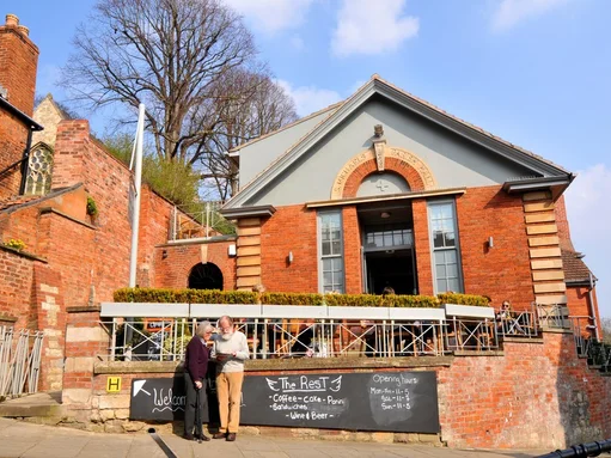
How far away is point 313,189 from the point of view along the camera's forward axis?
50.9 ft

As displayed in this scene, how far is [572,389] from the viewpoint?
34.6 feet

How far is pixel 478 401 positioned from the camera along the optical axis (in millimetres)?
9050

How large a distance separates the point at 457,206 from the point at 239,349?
877 centimetres

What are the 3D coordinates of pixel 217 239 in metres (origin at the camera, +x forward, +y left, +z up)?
(19.10, 3.30, -0.40)

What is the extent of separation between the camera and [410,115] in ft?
49.7

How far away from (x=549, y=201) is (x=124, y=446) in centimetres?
1165

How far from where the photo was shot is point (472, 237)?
45.6 feet

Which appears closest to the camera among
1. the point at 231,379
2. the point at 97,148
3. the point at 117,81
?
the point at 231,379

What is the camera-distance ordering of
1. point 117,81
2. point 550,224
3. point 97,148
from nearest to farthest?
point 550,224 → point 97,148 → point 117,81

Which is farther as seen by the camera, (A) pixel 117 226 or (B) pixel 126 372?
(A) pixel 117 226

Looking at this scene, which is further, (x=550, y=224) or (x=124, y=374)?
(x=550, y=224)

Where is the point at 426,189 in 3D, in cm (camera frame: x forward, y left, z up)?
(1460, -344, 113)

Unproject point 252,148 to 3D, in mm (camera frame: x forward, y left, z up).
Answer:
(19384, 1993, 3036)

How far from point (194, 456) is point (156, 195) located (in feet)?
48.7

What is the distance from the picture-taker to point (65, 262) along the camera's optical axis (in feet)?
43.6

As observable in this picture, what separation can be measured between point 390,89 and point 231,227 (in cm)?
1251

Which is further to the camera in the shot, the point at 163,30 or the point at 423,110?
the point at 163,30

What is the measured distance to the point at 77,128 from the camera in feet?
50.0

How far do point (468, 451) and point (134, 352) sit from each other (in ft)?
18.6

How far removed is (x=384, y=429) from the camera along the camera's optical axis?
8341 mm

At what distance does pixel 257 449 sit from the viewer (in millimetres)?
7205

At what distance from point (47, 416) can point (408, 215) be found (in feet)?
36.2
